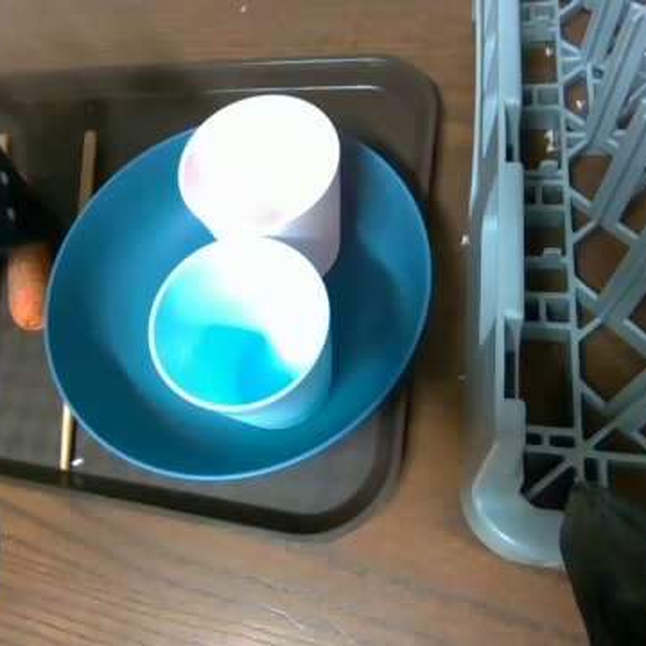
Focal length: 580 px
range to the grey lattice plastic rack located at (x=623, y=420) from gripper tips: 221 millimetres
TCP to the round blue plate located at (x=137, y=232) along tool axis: 264 millimetres
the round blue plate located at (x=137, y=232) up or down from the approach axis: down
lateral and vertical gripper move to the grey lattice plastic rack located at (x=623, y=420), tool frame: right 155 millimetres, then down 73 millimetres
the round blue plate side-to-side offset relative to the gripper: left 78 millimetres
